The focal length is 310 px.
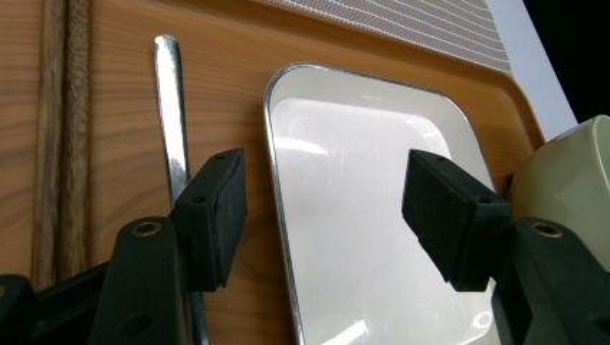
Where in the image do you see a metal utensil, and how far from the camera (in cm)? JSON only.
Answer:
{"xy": [169, 108], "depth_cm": 12.4}

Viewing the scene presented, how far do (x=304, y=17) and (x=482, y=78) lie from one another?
0.187 meters

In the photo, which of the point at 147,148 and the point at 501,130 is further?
the point at 501,130

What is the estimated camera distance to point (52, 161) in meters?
0.097

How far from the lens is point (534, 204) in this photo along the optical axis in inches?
7.72

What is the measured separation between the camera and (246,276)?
120mm

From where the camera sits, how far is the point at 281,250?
124mm

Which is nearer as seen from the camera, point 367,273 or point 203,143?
point 203,143

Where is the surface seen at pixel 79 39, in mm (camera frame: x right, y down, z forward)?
(-81, -48, 111)

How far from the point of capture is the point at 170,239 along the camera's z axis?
6.7 cm

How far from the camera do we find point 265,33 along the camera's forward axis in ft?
0.537

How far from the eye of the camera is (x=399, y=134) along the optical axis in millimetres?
192

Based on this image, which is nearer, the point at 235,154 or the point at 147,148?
the point at 235,154

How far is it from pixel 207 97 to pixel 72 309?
0.095m

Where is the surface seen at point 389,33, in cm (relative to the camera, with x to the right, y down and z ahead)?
(6.2, -10.2, 22.9)

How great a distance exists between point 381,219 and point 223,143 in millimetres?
89

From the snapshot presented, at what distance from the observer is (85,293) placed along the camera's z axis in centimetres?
6.4

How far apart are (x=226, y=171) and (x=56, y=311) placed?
4.6cm
